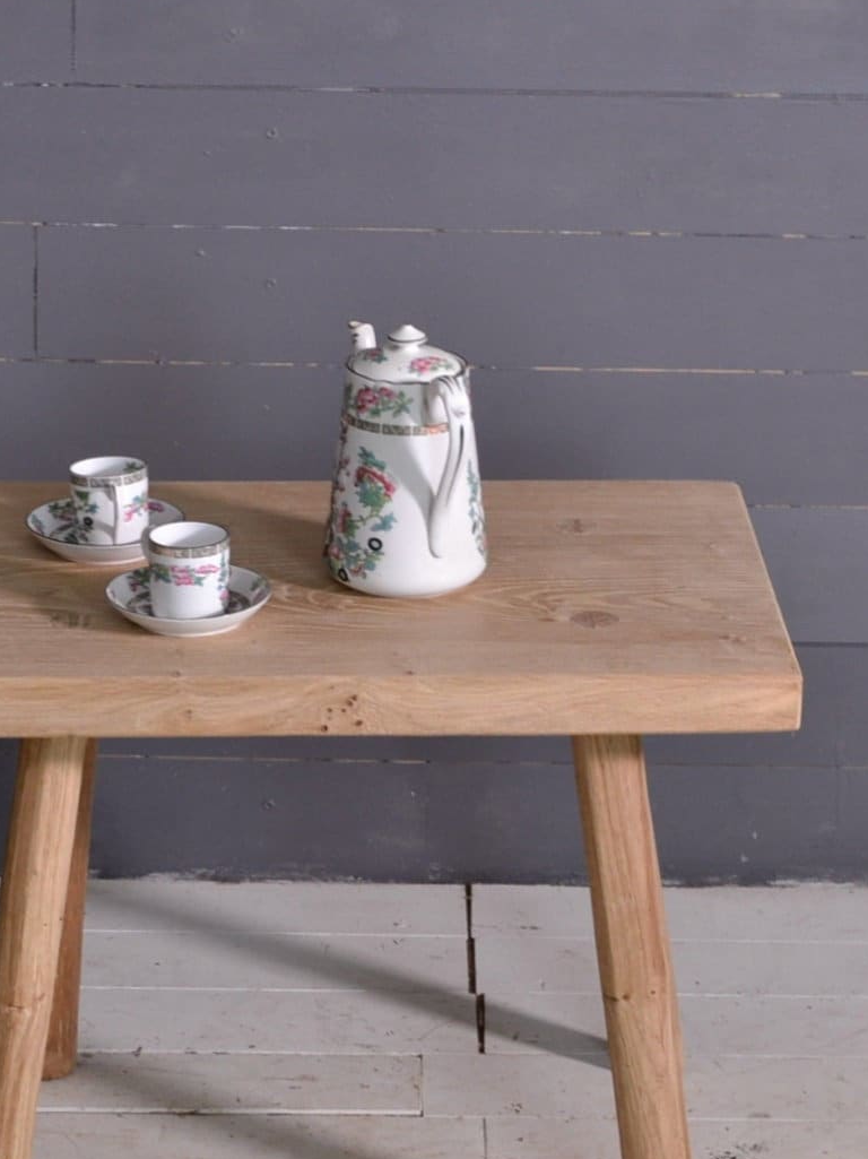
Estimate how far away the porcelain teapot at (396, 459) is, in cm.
311.0
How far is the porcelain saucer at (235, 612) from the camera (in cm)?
309.8
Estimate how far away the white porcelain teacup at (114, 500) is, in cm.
318.4
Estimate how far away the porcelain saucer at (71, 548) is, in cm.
320.9
